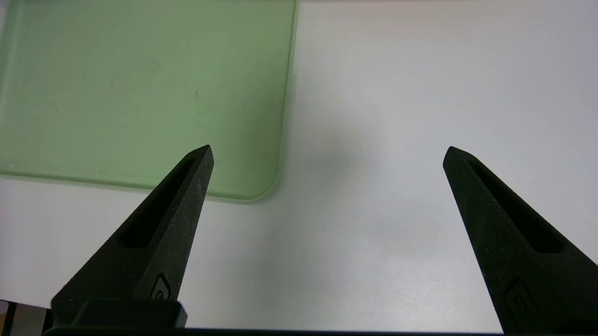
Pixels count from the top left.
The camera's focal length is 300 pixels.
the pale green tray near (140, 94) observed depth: 351 mm
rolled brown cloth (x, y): Can't see any rolled brown cloth
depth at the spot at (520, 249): 74 mm
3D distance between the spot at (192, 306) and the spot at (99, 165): 194 mm
